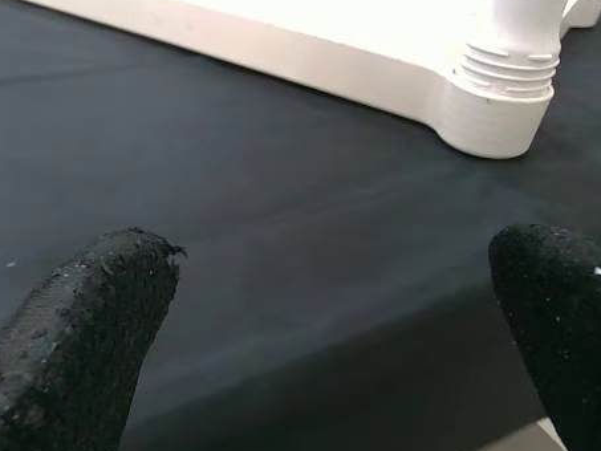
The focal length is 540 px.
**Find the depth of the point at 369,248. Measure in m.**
0.235

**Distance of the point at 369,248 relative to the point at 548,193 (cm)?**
11.1

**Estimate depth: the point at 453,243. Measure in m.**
0.242

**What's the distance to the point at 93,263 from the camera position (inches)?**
3.0

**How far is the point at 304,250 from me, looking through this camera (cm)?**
23.0

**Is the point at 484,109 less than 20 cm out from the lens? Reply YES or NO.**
NO

